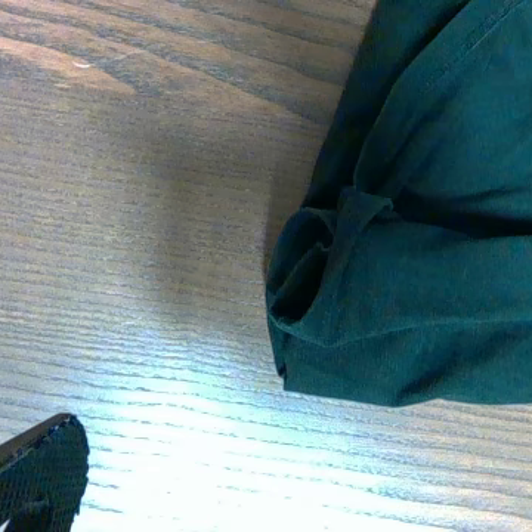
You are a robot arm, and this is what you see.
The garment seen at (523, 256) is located 16.0 cm from the end effector's fingertips.
